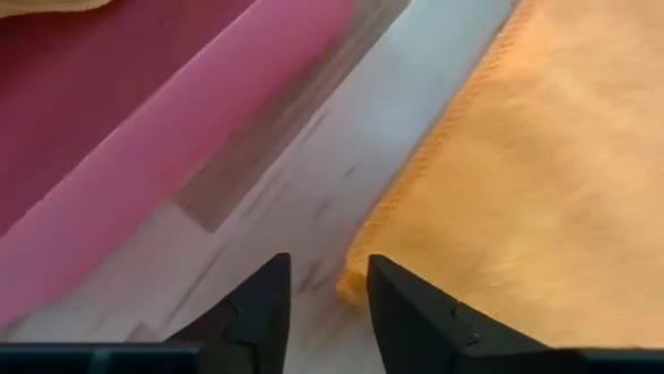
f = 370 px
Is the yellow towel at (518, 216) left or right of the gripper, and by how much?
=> 0.07 m right
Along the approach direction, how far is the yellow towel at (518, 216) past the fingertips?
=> 0.03 m
